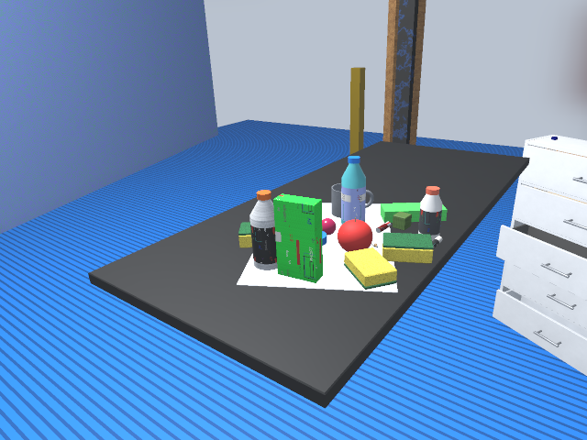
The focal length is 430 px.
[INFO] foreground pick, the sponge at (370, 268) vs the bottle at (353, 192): The sponge
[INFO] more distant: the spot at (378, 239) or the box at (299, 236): The spot at (378, 239)
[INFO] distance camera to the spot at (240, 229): 104.7cm
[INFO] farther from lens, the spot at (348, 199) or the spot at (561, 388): The spot at (561, 388)
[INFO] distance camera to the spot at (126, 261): 100.5cm
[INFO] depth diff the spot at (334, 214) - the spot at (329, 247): 17.6cm
